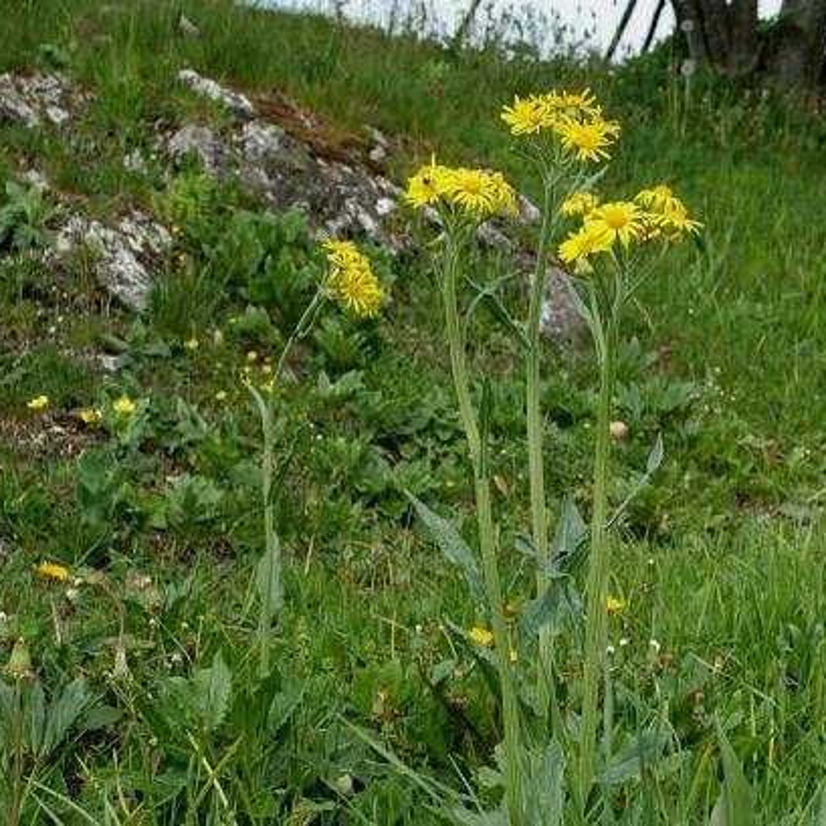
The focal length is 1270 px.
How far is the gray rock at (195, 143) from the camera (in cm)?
517.6
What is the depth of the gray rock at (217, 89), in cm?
547.5
